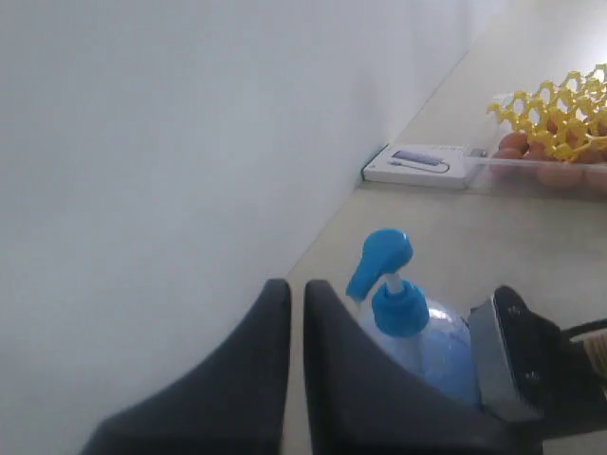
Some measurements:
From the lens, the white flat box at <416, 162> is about 84.7 centimeters away.
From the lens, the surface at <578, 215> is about 65.5 centimeters away.
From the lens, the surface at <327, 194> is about 76.0 centimeters away.
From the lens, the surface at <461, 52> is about 120.6 centimeters away.
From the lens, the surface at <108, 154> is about 40.6 centimeters away.
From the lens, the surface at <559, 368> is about 30.4 centimeters away.
